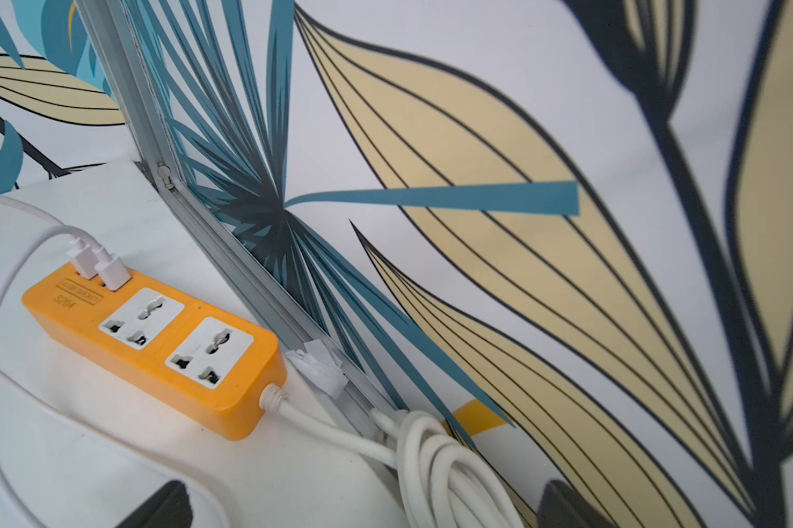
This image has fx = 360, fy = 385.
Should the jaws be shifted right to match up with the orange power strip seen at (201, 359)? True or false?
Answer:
false
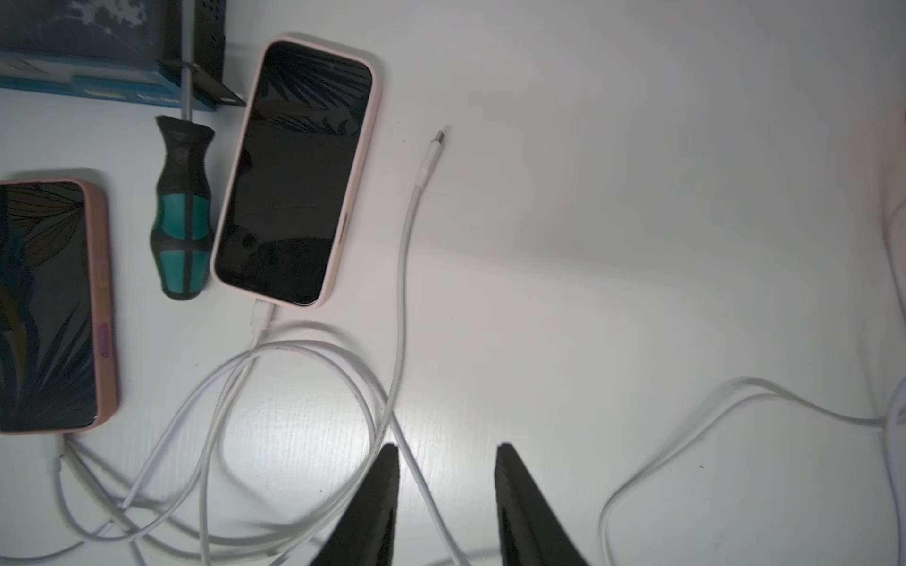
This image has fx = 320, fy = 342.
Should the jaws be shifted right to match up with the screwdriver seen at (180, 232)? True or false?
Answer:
false
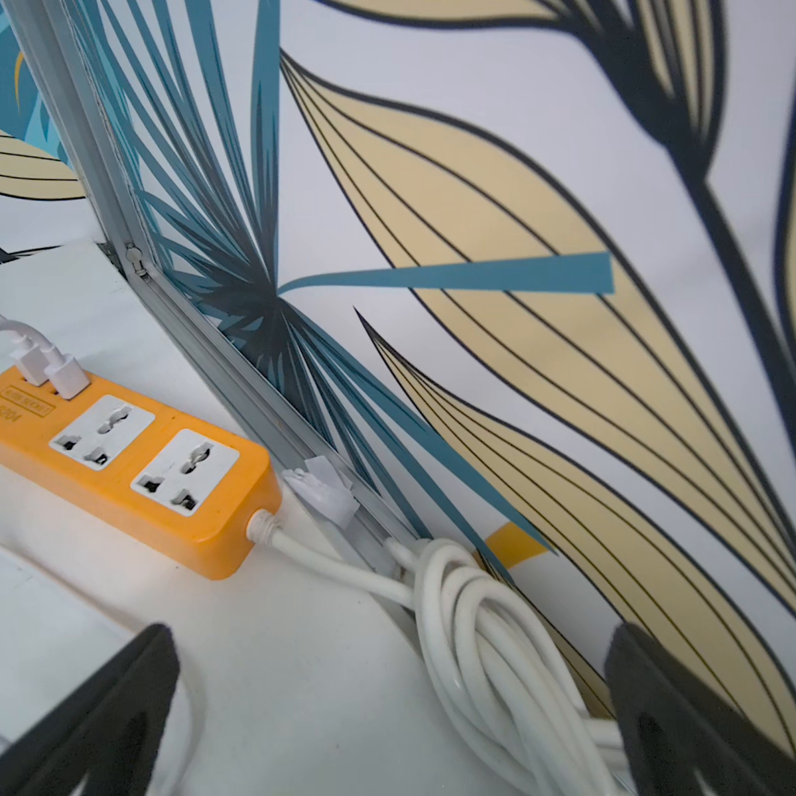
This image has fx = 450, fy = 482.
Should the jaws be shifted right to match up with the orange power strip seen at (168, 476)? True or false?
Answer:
false
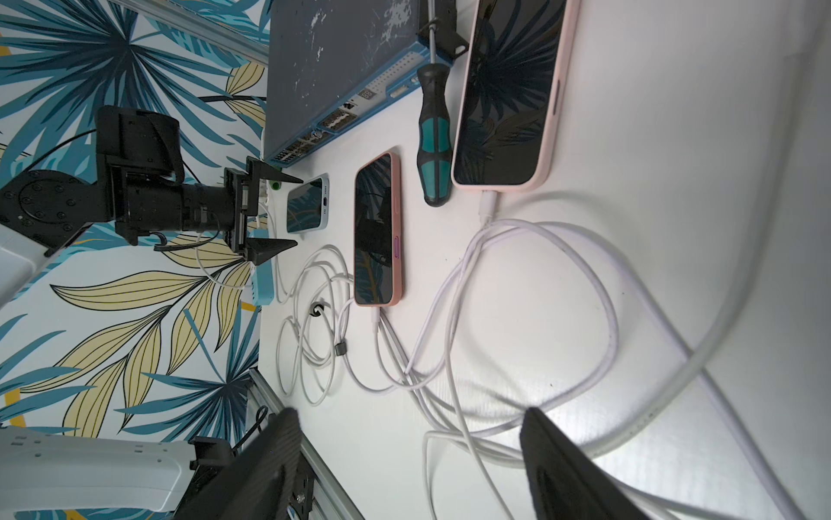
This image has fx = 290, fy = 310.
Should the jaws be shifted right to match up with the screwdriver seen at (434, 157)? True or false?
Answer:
true
